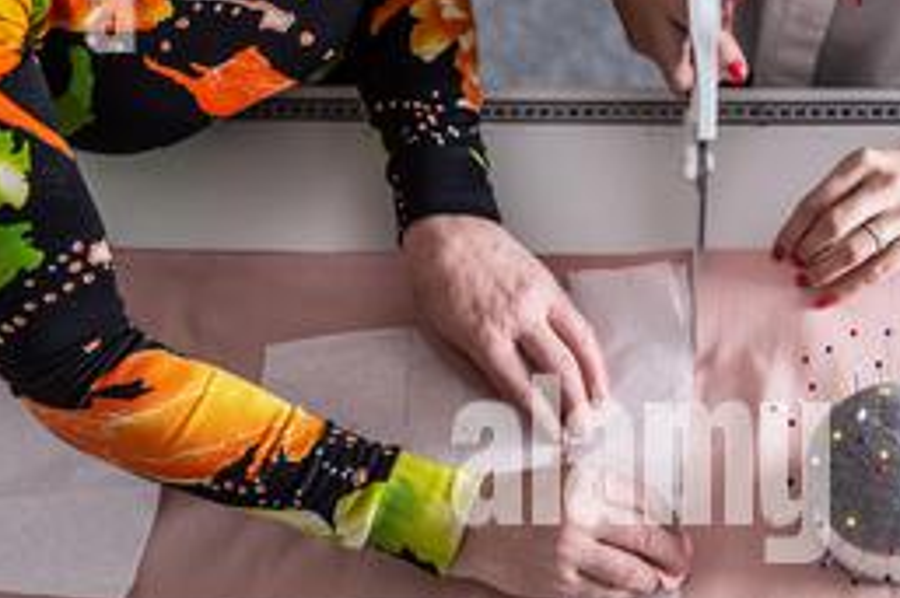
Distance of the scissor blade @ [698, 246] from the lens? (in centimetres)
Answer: The scissor blade @ [698, 246] sits about 125.7 cm away.
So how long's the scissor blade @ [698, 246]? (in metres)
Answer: around 0.126 m
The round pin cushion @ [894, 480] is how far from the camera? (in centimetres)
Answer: I'd estimate 109.8 cm.
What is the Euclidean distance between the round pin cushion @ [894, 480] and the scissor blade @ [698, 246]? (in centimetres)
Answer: approx 24.4 cm
